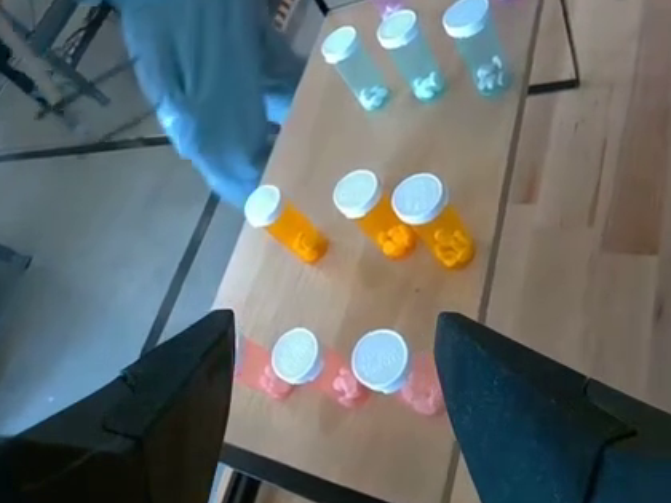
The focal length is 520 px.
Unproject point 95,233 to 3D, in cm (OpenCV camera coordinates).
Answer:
(-123.1, -9.1, 255.7)

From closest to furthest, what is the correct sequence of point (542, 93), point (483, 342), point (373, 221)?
point (483, 342)
point (373, 221)
point (542, 93)

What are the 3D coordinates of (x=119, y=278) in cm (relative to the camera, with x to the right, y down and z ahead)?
(-97.9, 12.2, 226.8)

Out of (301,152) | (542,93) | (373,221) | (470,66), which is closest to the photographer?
(373,221)

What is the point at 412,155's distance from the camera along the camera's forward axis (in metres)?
0.35

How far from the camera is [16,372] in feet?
7.63

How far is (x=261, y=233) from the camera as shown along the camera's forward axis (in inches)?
15.52

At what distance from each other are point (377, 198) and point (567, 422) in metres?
0.22

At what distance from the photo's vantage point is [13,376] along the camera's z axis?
2.32 m

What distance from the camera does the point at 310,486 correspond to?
265 millimetres

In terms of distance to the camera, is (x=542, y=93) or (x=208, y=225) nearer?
(x=542, y=93)

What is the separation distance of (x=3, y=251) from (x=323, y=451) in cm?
309.5

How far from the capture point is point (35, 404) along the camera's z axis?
84.15 inches

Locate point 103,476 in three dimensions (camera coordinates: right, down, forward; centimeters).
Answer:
(-2.1, 2.0, 4.5)

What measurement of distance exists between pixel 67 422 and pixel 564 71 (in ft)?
1.82

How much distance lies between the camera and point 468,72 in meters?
0.37

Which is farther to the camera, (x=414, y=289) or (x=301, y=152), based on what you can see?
(x=301, y=152)

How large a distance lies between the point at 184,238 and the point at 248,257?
6.128 ft

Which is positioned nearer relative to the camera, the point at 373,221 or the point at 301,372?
the point at 301,372

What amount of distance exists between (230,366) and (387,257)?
0.764 feet

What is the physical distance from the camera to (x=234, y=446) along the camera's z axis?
0.31 meters

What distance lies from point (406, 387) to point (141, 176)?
2605 mm

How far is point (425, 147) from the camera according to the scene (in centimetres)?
35.2
